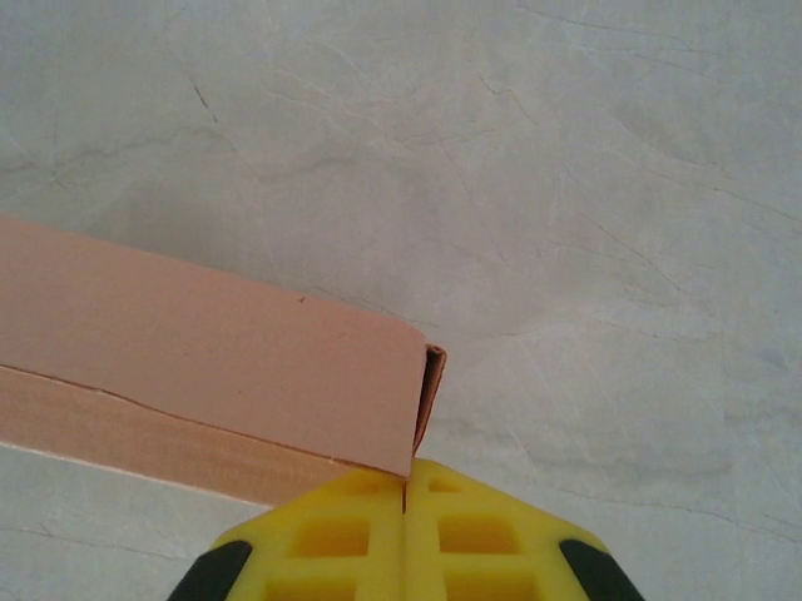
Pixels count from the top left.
> How far across, left or right, is the box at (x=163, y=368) from the jaws?
About 4.1 cm to the left.
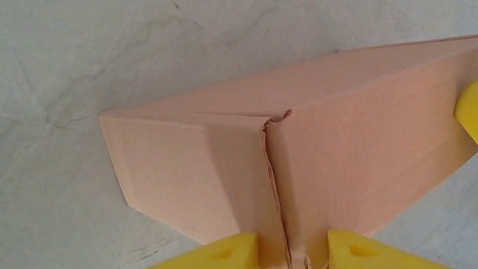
> How far across, left or right, is the paper box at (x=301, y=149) from the jaws?
About 0.3 cm to the right.
